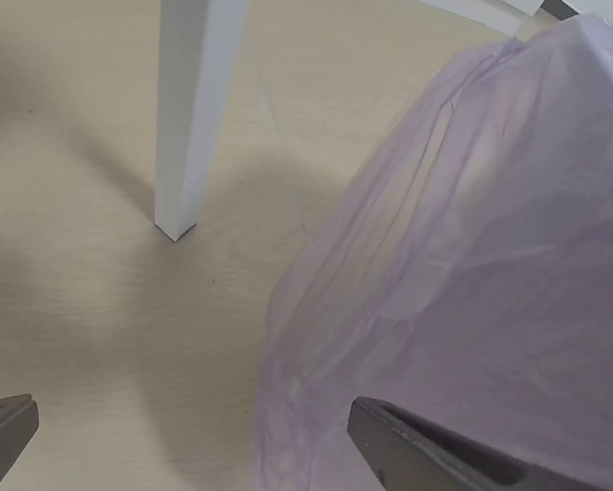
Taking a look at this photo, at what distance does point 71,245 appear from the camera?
22.0 cm

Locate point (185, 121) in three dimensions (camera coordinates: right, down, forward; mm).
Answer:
(-54, -59, 150)

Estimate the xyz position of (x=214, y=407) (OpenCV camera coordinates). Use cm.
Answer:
(-5.8, 11.3, 22.2)

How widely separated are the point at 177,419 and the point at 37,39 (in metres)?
0.443

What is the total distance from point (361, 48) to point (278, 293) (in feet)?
1.348

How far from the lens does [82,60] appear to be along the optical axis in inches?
11.73

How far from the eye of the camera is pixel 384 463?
86 mm

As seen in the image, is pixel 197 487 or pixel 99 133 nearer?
pixel 197 487

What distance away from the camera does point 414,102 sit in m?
0.474

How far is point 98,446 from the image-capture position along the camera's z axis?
17.9 centimetres

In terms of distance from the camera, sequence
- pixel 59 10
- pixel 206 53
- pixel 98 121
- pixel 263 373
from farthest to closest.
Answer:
pixel 59 10, pixel 98 121, pixel 263 373, pixel 206 53

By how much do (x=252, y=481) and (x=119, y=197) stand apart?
0.789ft

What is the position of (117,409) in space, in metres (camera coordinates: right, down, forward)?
(-0.118, 0.113, 0.193)

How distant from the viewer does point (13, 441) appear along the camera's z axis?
0.061m

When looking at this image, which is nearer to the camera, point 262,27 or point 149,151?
point 149,151

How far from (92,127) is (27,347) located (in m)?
0.207

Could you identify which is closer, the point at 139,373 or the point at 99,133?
the point at 139,373

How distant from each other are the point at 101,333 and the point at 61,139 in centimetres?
18.5

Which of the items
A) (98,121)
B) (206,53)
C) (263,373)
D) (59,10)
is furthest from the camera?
(59,10)

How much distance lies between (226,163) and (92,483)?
0.920 ft

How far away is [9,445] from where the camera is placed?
2.31 inches

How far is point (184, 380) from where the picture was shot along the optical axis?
0.723 ft

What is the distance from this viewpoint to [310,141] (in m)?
0.363
